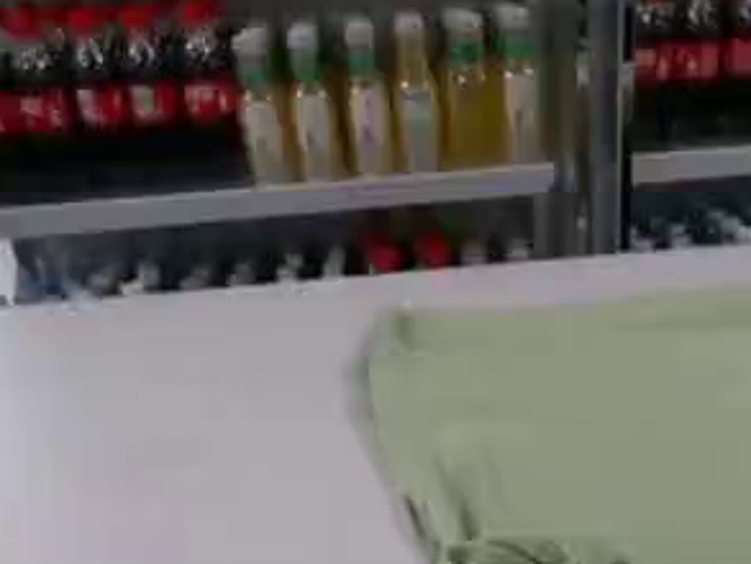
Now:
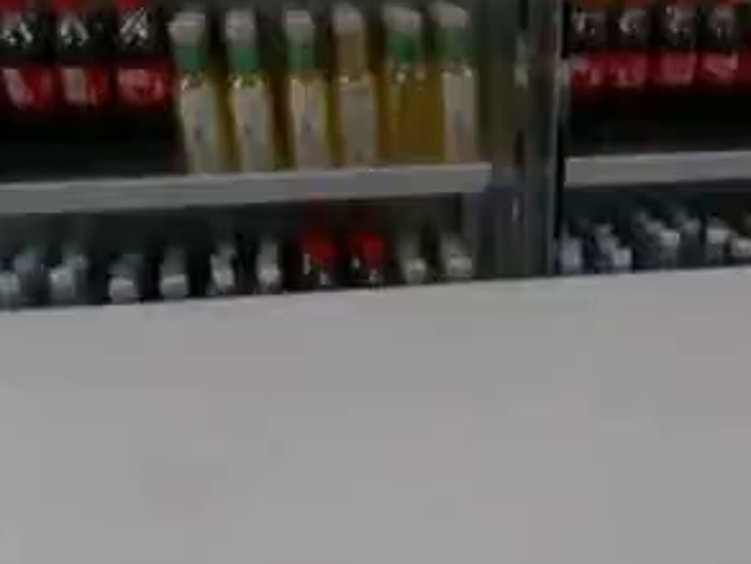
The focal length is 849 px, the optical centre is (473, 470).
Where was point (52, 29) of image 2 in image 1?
[123, 50]
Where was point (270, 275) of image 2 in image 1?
hidden
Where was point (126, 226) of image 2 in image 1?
[198, 241]
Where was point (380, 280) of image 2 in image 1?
hidden
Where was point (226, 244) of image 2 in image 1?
[294, 255]
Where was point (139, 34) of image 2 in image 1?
[204, 50]
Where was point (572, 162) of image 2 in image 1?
[639, 160]
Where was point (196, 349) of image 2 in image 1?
[217, 338]
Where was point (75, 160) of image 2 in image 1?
[146, 176]
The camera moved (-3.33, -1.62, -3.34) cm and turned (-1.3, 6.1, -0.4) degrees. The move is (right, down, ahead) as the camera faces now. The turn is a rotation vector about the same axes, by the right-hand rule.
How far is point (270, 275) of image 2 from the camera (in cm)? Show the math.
In image 1: hidden, so can't triangulate
Depth by eye ≈ 127.2 cm
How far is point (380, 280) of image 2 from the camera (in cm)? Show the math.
In image 1: hidden, so can't triangulate
Depth by eye ≈ 129.3 cm
